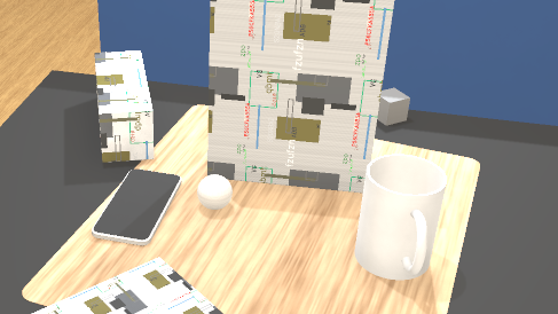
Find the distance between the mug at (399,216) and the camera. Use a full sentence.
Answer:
The mug at (399,216) appears at a camera distance of 0.837 meters.
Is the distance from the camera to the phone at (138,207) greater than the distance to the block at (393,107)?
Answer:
Nope
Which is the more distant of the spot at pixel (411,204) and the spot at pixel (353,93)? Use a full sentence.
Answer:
Between the spot at pixel (411,204) and the spot at pixel (353,93), the more distant from the lens is the spot at pixel (353,93).
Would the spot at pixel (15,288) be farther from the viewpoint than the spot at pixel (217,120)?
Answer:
Nope
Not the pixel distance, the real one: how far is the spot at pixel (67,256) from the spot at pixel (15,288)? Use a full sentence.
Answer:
The distance from the spot at pixel (67,256) to the spot at pixel (15,288) is 0.072 meters.
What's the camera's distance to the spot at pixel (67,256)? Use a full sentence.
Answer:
The spot at pixel (67,256) has a depth from the camera of 0.873 meters.
